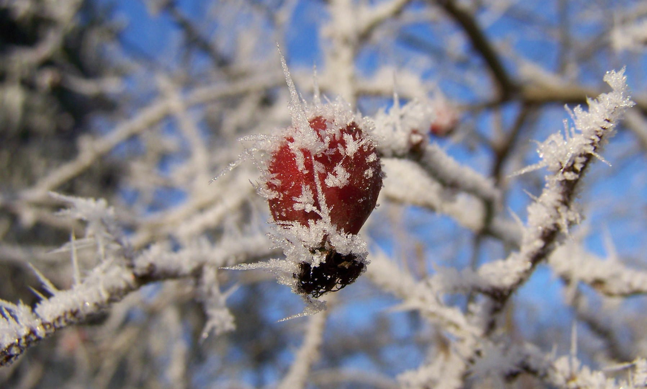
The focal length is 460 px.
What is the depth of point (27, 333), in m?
0.055
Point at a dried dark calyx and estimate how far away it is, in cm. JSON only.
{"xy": [328, 274], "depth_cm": 5.2}
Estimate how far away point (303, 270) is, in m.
0.051
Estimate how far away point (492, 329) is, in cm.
7.4
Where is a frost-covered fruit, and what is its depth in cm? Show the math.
Pixel: (332, 177)
Opposite edges: (269, 199), (379, 160)
Size in pixels = √((379 - 269)² + (199 - 160)²) = 117 px
True size ≈ 1.3 cm
Depth = focal length × true size / size in pixels = 460 × 1.3 / 117 = 5.1 cm
